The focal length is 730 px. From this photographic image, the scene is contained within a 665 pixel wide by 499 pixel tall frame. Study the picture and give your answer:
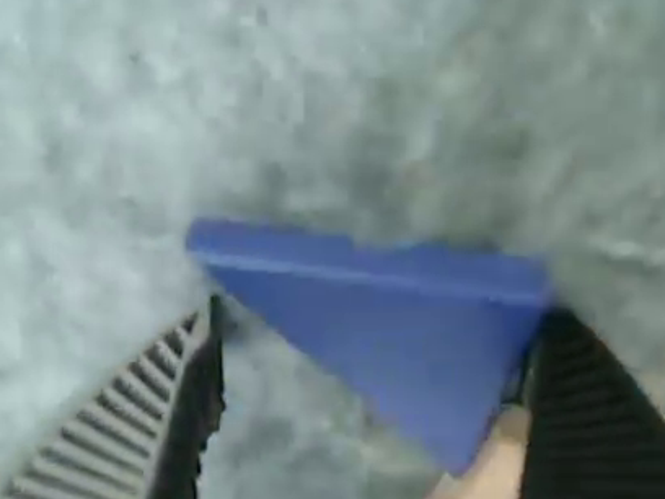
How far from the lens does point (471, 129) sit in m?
0.095

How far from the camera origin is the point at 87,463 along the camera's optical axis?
8.7cm

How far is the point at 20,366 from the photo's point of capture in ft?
0.394

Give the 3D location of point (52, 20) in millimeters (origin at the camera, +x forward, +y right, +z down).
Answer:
(86, -33, -27)

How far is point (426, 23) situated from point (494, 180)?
0.024 metres

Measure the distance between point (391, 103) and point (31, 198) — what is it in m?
0.051

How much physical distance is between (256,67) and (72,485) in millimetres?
54

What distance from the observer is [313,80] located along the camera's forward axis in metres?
0.091

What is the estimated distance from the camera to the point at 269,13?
8.6 centimetres

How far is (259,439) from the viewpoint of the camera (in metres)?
0.130

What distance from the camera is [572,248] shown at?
0.106 meters

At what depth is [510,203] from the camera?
0.101 m

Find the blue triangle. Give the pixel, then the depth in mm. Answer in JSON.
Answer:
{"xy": [427, 346], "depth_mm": 111}

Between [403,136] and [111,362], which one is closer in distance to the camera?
[403,136]

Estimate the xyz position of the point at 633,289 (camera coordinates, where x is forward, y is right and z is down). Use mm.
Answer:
(111, 44, 6)
